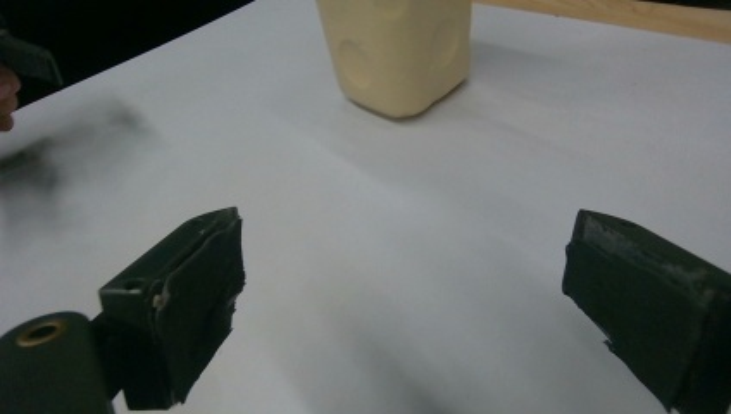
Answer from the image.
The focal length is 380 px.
- 3D dist point (500, 25) to point (383, 163): 20.0cm
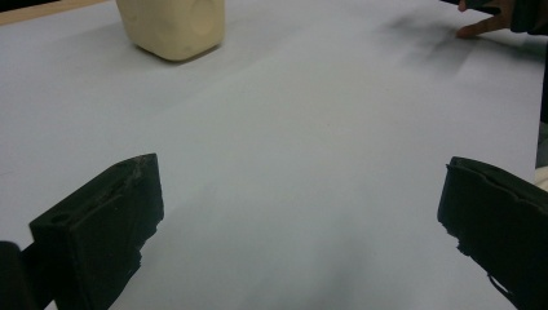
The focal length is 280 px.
- 3D dist point (202, 74) to point (396, 287): 23.5cm
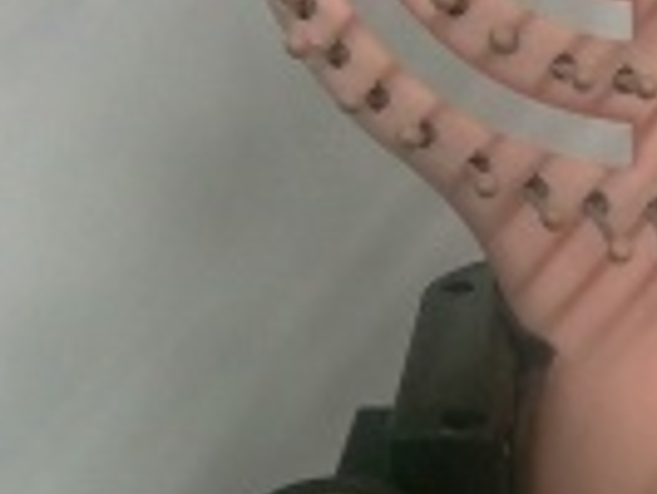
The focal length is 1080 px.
- 3D dist point (140, 437) to point (234, 12): 7.7cm
